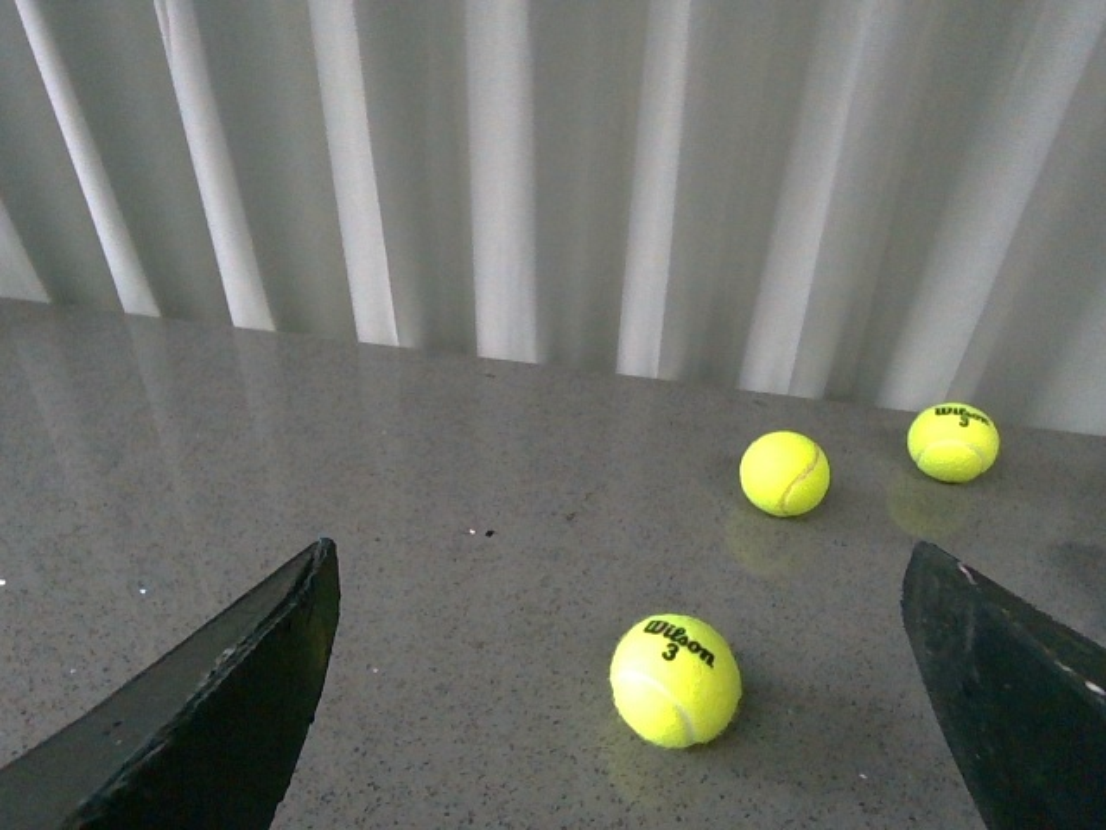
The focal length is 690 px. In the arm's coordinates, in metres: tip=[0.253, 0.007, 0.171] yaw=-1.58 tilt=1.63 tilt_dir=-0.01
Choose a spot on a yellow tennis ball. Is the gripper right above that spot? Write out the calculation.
Yellow tennis ball: pixel (674, 678)
Where the gripper would land: below the image
Offset right in the image ≈ 0.057 m
Offset up in the image ≈ 0.169 m
Image right, in the arm's axes = (cos(yaw), sin(yaw)) = (cos(-1.58), sin(-1.58)) = (-0.009, -1.000)
Image up, in the arm's axes = (-sin(yaw), cos(yaw)) = (1.000, -0.009)
Move = offset right × image right + offset up × image up = 0.057 × (-0.009, -1.000) + 0.169 × (1.000, -0.009) = (0.168, -0.059) m
New position = tip + move = (0.253, 0.007) + (0.168, -0.059) = (0.421, -0.052) m
Length of the move = √(0.168² + (-0.059)²) = 0.178 m
Lined up (within 0.02 m)? 0.178 ≥ 0.02, so no
